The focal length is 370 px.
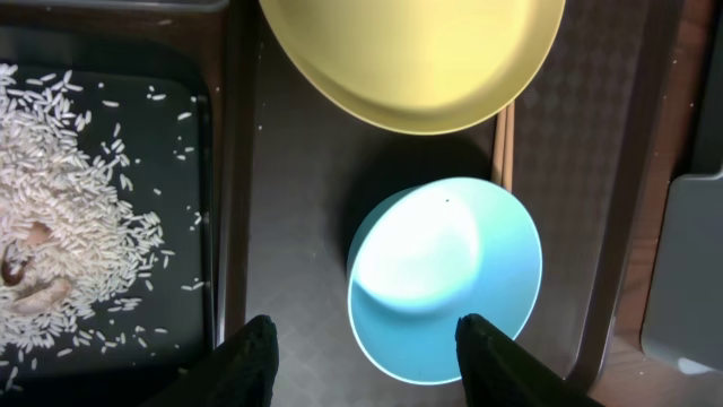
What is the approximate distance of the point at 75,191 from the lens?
0.177m

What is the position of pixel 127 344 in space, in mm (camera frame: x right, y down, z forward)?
(-131, 77, 200)

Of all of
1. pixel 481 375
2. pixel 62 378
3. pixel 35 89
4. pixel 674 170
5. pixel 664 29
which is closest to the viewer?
pixel 481 375

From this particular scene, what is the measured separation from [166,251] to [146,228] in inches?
0.62

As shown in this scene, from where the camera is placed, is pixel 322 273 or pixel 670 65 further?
pixel 670 65

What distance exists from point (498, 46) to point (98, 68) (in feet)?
0.724

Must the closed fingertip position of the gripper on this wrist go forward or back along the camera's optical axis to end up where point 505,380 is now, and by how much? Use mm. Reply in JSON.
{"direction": "back", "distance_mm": 35}

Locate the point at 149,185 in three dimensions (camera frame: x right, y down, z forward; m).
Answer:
(-0.112, -0.009, 0.190)

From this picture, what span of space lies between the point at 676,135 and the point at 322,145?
294 millimetres

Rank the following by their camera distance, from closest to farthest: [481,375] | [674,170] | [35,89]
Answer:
[481,375]
[35,89]
[674,170]

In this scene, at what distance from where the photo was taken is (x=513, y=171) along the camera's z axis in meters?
0.256

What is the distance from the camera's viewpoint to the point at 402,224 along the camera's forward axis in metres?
0.236

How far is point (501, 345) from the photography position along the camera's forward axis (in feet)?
0.227

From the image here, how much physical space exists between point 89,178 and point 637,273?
40.3 centimetres

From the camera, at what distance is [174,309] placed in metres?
0.205

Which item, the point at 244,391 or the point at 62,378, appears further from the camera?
the point at 62,378

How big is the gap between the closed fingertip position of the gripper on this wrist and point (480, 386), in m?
0.035

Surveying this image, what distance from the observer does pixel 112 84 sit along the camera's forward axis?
0.177 m

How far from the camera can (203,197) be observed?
199 millimetres

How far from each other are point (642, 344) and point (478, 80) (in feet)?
0.957

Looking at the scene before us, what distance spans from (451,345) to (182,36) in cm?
23.4

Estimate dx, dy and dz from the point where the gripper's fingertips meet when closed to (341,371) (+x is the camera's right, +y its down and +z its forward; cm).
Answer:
(-1.4, 7.8, 14.8)

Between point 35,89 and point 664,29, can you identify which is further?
point 664,29

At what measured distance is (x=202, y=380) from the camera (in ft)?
0.213

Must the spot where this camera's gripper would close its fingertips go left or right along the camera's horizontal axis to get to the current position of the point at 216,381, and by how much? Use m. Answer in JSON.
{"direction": "left", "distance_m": 0.026}

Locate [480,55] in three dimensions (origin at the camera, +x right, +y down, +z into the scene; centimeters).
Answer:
(7.3, -9.3, 22.8)

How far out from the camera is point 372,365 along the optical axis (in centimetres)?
24.9
